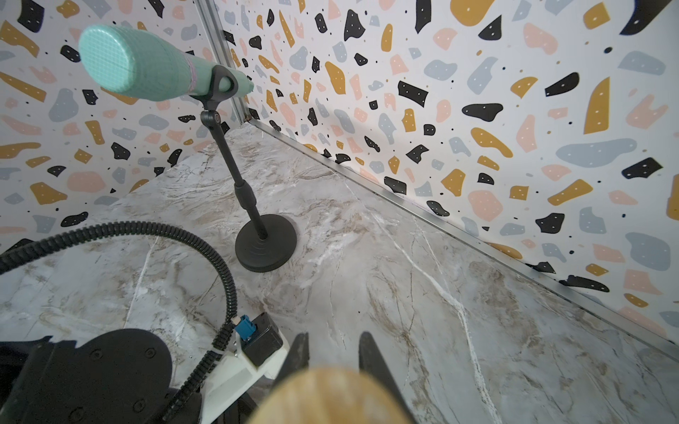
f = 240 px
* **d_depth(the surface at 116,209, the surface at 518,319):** 166 millimeters
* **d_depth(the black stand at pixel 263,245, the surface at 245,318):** 215 millimeters
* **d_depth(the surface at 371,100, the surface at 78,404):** 328 millimeters
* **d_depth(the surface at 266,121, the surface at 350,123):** 205 millimeters
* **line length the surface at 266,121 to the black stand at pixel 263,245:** 428 millimeters
